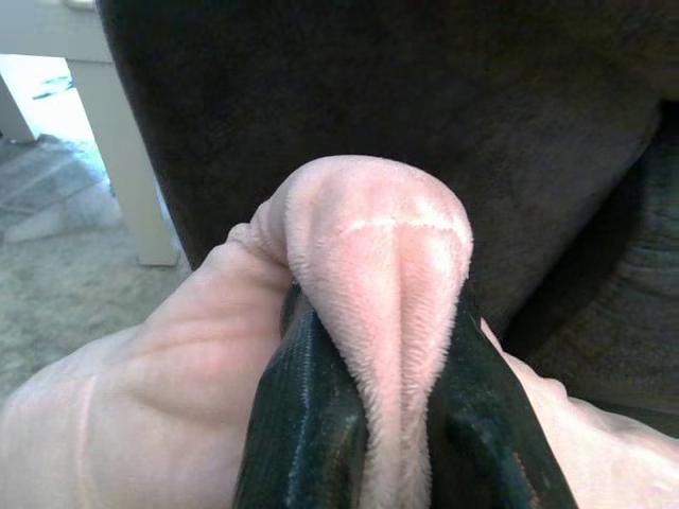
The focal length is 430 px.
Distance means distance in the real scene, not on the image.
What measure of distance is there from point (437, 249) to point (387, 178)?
0.02 metres

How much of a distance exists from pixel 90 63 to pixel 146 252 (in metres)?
0.29

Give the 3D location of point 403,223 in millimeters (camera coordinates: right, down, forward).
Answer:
(9, -4, 65)

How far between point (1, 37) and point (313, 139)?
0.35 metres

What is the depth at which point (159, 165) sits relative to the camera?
0.21 meters

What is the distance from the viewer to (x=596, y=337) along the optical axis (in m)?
0.22

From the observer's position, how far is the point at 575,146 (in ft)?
0.57

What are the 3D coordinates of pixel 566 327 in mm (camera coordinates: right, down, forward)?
(121, 42, 230)

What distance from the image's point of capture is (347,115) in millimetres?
164

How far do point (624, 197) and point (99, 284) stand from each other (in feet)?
2.03

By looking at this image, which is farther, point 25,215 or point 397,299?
point 25,215

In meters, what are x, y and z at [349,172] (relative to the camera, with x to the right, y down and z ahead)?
(0.001, -0.014, 0.076)

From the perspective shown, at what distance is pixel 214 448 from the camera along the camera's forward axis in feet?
0.31

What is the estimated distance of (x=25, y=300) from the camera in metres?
0.56

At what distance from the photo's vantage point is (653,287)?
0.19 meters

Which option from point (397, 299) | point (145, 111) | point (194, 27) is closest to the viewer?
point (397, 299)

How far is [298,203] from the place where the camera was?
0.07 metres

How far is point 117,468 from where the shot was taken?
103 millimetres

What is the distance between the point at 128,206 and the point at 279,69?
0.46 m

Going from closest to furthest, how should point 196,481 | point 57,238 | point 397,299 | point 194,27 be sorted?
point 397,299
point 196,481
point 194,27
point 57,238

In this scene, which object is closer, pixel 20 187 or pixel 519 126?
pixel 519 126

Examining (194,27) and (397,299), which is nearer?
(397,299)

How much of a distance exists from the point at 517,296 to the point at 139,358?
215mm
